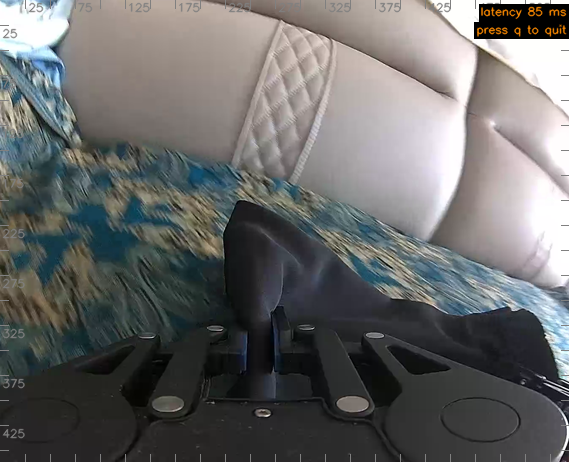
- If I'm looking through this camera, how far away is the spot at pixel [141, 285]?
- The z-distance from the camera to the spot at pixel [141, 285] is 192 mm.
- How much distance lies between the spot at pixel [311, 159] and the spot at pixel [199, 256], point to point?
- The spot at pixel [311, 159] and the spot at pixel [199, 256] sit about 219 mm from each other.
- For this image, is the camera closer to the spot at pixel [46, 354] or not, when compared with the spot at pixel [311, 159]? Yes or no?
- yes
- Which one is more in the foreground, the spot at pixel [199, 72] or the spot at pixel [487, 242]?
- Of the spot at pixel [199, 72] and the spot at pixel [487, 242], the shallower in depth is the spot at pixel [199, 72].
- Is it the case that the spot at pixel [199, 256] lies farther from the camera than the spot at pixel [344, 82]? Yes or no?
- no
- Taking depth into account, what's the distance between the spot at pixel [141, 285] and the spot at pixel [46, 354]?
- distance from the spot at pixel [141, 285] to the spot at pixel [46, 354] is roughly 81 mm
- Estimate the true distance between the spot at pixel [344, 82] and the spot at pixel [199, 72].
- Taking depth into account, the spot at pixel [344, 82] and the spot at pixel [199, 72] are 185 mm apart.
